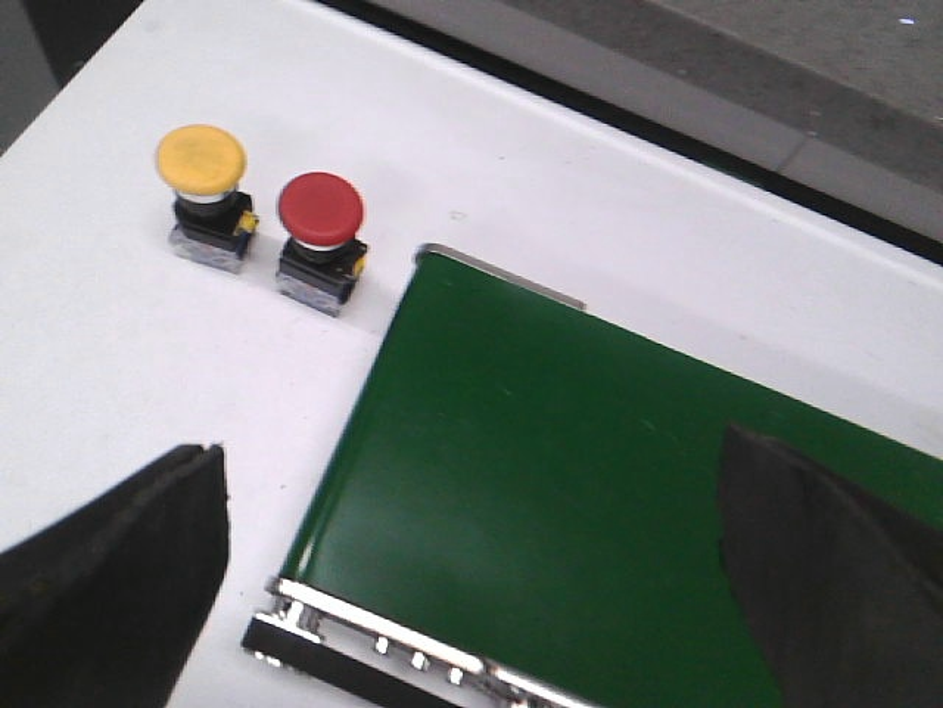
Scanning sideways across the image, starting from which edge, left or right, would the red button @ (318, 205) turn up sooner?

left

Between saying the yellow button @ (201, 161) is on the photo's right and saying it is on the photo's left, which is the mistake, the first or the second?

the first

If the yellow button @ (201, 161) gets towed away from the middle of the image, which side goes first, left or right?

left

